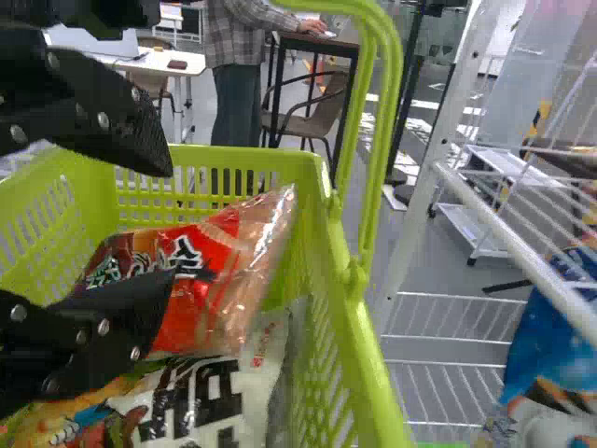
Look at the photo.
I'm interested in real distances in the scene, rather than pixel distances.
- the spot at pixel (544, 406) → the spot at pixel (548, 35) length: 6.9 feet.
- 3D dist the spot at pixel (461, 110) to the spot at pixel (576, 103): 5.9 feet.
- lens-to-spot at pixel (565, 407) distance: 1.0 feet.
- which nearer the spot at pixel (461, 110) vs the spot at pixel (548, 35): The spot at pixel (461, 110).
- depth order the spot at pixel (434, 245) vs the spot at pixel (544, 406) - farther: The spot at pixel (434, 245).
- est. distance the spot at pixel (434, 245) to the spot at pixel (565, 407): 6.0 feet.
- the spot at pixel (576, 103) camera range: 5.5 feet.
